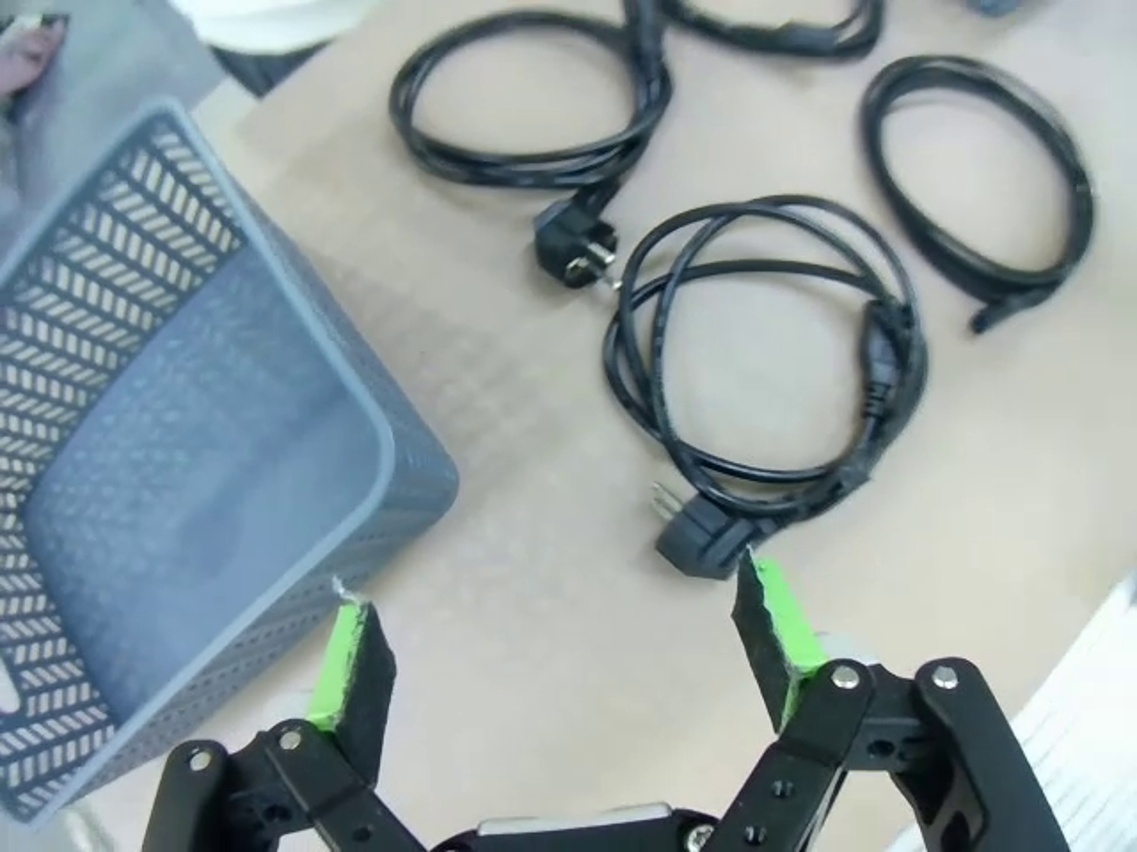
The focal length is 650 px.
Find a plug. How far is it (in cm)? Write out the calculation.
Pixel: (704, 540)
Opposite edges: (692, 575), (717, 505)
Size in the image = sqrt((717 - 692)^2 + (575 - 505)^2) = 74 px
Actual size: about 3.3 cm
Distance = focal length * actual size / size in the image = 650 * 3.3 / 74 = 29.0 cm
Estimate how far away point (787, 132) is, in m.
0.327
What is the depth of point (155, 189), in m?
0.259
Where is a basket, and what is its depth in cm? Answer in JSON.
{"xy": [215, 453], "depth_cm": 32.7}
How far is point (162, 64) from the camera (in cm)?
140.9
